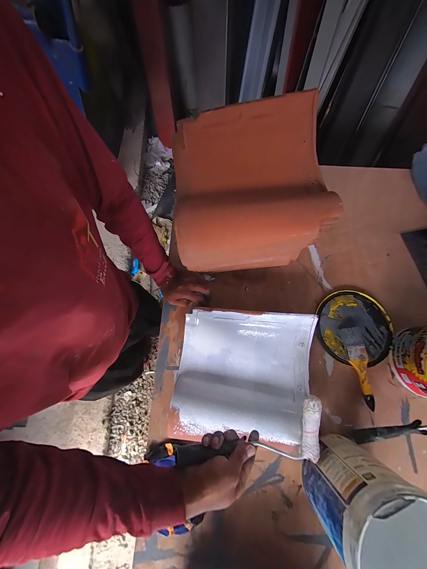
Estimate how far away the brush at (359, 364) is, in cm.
50.3
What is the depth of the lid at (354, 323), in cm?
53.5
